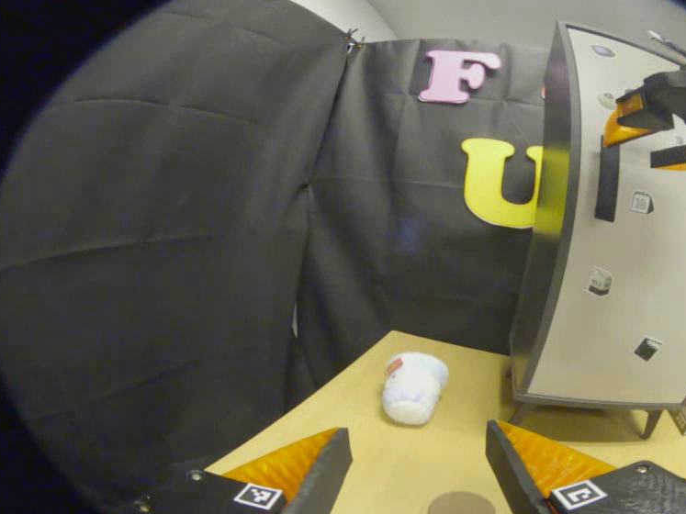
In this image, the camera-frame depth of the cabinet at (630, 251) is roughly 253 mm.
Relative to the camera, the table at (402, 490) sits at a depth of 291 mm.
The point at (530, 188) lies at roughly 696 mm from the camera.
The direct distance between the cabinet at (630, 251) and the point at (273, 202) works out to 860 mm.
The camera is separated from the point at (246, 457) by 333 mm.
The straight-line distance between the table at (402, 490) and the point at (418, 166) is 925 mm.
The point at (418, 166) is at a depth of 861 mm.
